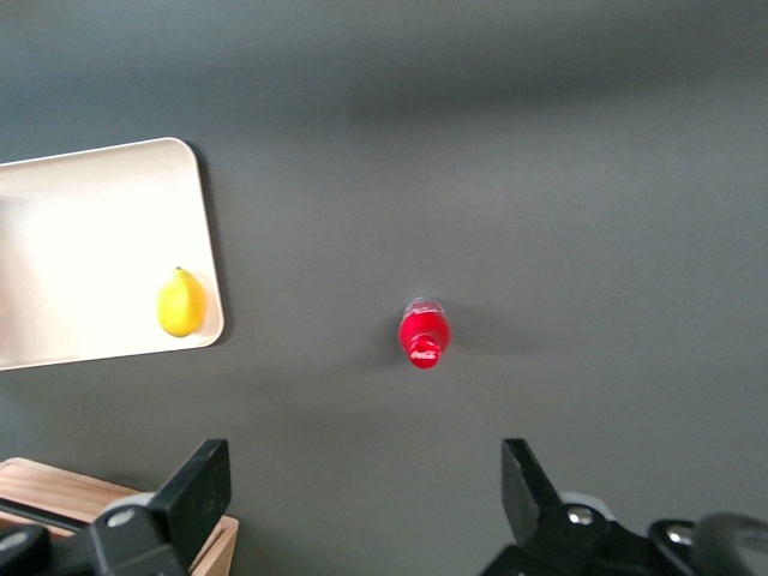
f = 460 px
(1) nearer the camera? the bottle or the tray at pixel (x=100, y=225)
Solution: the bottle
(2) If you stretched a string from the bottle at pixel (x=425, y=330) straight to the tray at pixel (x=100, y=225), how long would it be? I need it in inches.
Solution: 18.2 inches
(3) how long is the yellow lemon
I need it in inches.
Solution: 3.3 inches
